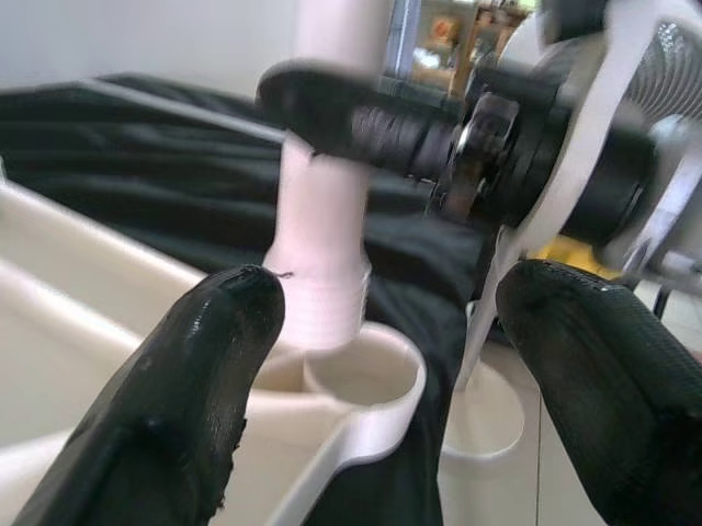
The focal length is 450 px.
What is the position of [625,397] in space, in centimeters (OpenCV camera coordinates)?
(3.8, 1.9, 6.2)

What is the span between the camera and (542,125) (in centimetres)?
12.8

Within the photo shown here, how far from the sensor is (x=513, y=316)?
95mm

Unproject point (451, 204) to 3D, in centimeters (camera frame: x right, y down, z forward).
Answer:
(2.8, -2.0, 13.8)

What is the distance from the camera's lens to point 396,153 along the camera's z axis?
136mm

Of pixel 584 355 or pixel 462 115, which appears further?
pixel 462 115

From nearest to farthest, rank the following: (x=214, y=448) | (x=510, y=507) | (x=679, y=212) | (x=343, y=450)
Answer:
(x=214, y=448) < (x=679, y=212) < (x=343, y=450) < (x=510, y=507)

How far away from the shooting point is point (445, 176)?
136mm

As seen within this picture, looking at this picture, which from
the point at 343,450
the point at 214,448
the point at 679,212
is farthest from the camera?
the point at 343,450

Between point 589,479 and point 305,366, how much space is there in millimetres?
135

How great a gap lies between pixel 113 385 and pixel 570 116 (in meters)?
0.134

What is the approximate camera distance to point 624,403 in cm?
6.3

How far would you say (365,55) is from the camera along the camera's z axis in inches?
5.60

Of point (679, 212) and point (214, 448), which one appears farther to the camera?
point (679, 212)

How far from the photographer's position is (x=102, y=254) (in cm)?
23.0

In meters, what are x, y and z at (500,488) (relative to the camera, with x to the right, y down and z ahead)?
(0.259, 0.418, 0.820)

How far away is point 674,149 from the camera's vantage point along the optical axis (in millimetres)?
128

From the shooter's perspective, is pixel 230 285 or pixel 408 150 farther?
pixel 408 150

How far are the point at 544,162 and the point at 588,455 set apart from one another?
0.087m

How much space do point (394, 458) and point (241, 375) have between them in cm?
13.3

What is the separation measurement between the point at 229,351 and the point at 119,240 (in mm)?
205

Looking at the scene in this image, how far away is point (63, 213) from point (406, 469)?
235mm

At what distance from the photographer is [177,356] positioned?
0.205 feet
